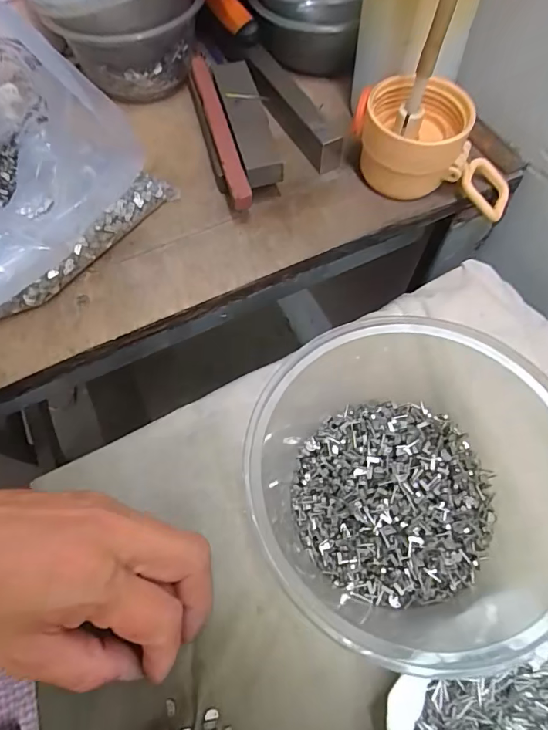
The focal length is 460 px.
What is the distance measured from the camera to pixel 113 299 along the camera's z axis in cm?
27.7

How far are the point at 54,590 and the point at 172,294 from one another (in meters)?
0.170

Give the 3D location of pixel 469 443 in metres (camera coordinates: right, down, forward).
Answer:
(0.106, 0.042, 0.249)

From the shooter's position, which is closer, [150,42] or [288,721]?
[288,721]

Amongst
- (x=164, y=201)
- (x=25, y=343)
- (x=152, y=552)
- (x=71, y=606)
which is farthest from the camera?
(x=164, y=201)

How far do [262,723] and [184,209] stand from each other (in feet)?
0.954

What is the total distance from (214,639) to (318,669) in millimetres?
50

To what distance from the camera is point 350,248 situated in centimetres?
30.4

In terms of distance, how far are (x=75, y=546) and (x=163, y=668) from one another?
6.9 cm

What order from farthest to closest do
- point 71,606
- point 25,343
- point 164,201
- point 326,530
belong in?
point 164,201 > point 25,343 > point 326,530 > point 71,606

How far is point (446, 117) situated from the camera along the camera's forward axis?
29.2 cm

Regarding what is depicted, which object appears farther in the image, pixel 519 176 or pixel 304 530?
pixel 519 176

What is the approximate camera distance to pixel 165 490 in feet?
0.838

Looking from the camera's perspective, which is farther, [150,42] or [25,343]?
[150,42]

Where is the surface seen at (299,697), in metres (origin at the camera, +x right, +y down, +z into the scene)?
(0.012, 0.150, 0.208)

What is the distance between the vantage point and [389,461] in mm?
235

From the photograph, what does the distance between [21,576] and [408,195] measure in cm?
29.4

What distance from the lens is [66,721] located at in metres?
0.195

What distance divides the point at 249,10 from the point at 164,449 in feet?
1.053

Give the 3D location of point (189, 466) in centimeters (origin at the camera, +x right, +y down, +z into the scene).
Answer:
(-4.8, 5.7, 26.1)

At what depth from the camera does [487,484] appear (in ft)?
0.782

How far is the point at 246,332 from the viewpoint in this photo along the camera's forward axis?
35.5 centimetres

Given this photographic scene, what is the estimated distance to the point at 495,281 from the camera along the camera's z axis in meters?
0.317
